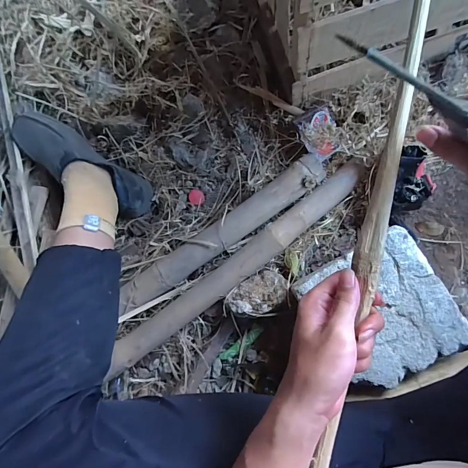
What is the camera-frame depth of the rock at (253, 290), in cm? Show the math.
Edges: (232, 312), (286, 279)
Physical span parallel to the image plane: about 11.0 cm
Span in the image = sqrt((286 - 232)^2 + (312 - 279)^2) = 63 px
Focal length: about 320 px
Depth = focal length * physical span / span in the image = 320 * 11.0 / 63 = 55.9 cm
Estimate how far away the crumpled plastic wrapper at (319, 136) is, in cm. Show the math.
Edges: (306, 111), (328, 157)
Physical span parallel to the image plane: about 9.1 cm
Span in the image = sqrt((328 - 306)^2 + (157 - 111)^2) = 51 px
Depth = focal length * physical span / span in the image = 320 * 9.1 / 51 = 57.1 cm
